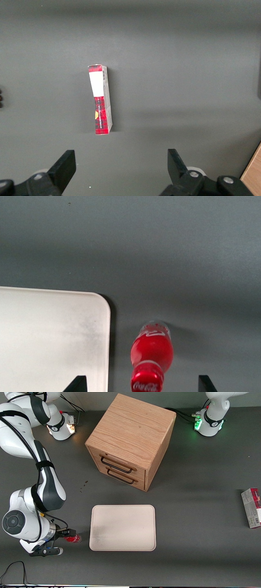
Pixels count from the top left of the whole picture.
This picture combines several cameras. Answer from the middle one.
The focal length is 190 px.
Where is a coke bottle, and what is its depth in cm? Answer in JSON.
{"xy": [151, 352], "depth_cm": 19.7}
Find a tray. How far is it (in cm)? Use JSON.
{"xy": [42, 343], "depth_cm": 34.0}
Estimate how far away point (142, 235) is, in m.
0.313
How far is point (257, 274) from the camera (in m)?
0.317
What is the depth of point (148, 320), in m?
0.331
